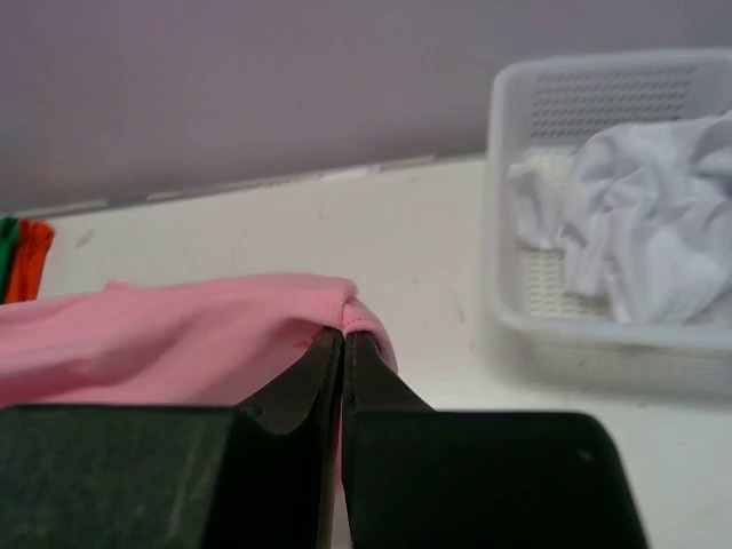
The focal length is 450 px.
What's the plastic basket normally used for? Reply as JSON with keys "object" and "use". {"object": "plastic basket", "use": "holding and carrying items"}
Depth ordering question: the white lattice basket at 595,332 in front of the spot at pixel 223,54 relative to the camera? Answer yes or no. Yes.
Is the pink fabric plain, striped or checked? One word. Plain
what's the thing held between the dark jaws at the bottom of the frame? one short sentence It's a piece of pink cloth.
